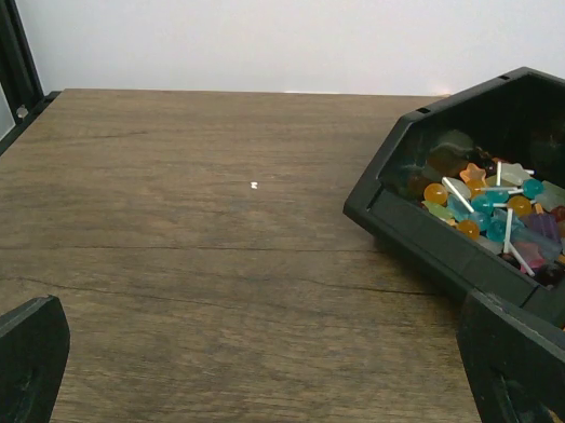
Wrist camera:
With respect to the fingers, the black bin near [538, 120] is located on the right.
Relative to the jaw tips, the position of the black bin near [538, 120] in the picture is higher.
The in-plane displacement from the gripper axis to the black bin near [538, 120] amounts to 0.20 m right and 0.03 m down.
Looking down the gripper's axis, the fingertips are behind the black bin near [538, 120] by 0.22 m.
